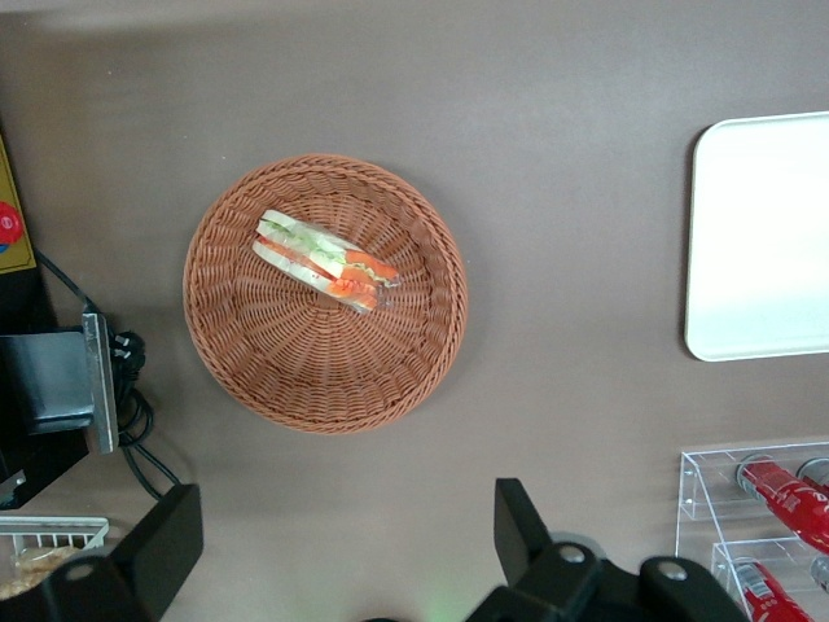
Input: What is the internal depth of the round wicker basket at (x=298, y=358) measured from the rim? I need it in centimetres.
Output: 4 cm
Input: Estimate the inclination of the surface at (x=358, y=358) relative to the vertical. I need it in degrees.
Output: 88°
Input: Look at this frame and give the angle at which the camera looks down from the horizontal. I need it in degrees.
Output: 76°
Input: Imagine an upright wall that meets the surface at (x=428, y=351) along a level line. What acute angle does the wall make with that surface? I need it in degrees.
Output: 34°
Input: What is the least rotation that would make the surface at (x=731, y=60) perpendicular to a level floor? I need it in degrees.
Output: 90°
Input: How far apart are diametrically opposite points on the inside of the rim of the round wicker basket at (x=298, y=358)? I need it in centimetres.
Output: 27 cm
